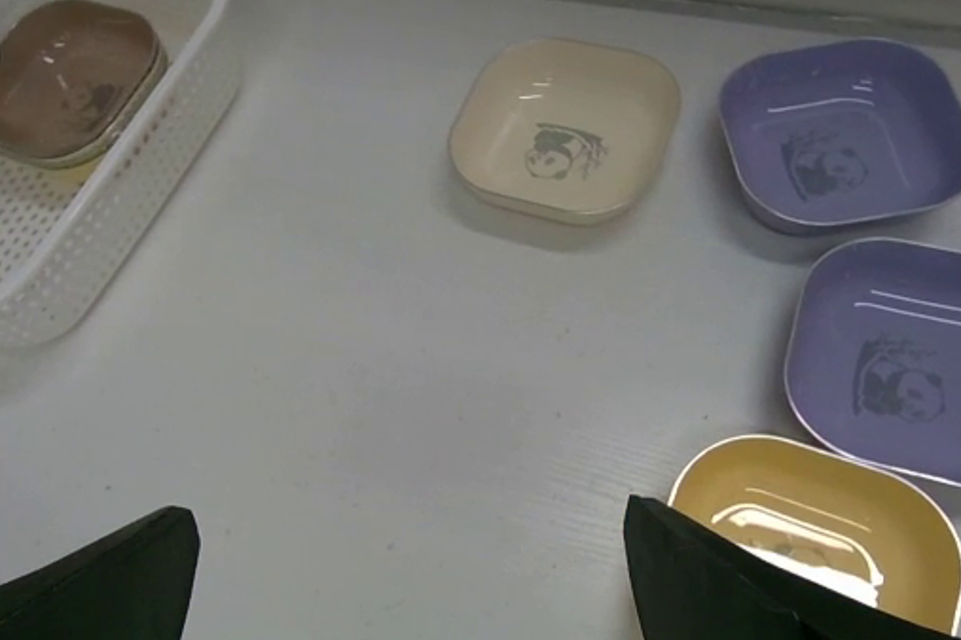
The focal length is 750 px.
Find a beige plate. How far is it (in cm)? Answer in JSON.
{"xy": [565, 124], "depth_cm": 54.4}
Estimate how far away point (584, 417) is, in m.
0.456
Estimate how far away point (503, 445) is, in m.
0.457
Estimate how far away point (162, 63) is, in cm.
56.8
